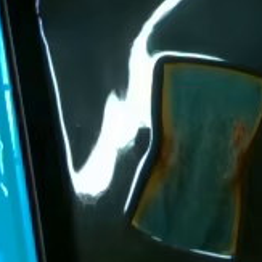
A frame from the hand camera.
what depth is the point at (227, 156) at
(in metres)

0.271 metres.

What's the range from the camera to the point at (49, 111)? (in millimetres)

296 millimetres.

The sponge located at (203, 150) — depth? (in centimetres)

27.0 centimetres.

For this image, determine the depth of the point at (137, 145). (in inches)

11.7 inches.

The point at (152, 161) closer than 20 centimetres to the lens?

No.

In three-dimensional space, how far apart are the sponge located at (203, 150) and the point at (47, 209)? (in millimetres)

89 millimetres.

